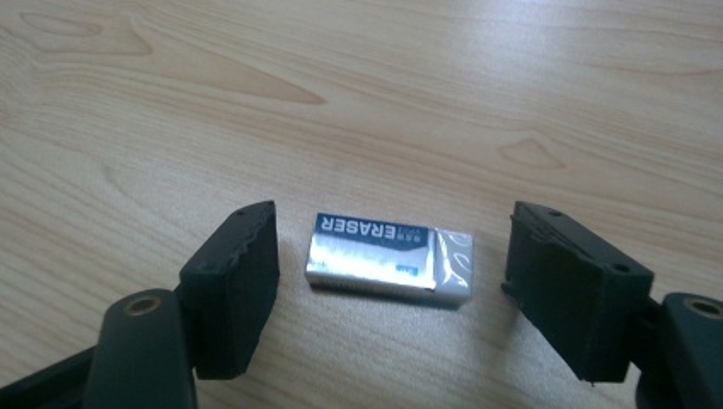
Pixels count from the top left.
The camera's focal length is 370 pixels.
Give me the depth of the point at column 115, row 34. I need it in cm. about 14.6 cm
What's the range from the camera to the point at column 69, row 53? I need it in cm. about 14.2 cm
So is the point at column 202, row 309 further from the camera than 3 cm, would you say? yes
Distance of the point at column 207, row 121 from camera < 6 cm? no
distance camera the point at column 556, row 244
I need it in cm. about 7.2 cm
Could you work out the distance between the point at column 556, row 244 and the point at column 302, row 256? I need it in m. about 0.066 m
